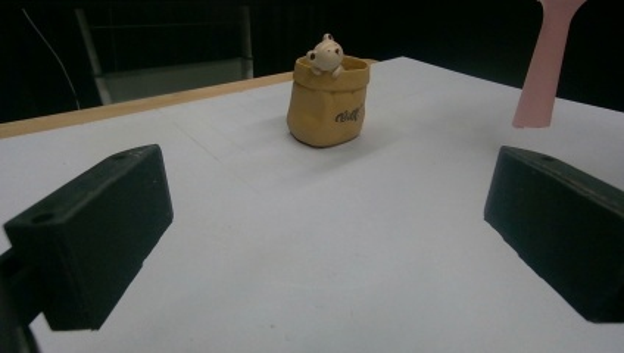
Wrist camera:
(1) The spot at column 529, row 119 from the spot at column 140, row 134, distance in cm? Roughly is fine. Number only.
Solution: 38
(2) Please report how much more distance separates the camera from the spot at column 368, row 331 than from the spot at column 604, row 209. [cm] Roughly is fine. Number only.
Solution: 10
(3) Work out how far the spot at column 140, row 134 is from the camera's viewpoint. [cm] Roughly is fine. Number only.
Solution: 33
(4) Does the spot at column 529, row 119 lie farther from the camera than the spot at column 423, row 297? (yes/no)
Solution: Yes.
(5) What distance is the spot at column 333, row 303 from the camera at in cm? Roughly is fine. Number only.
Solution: 18
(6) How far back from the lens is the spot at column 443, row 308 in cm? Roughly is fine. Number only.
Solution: 18
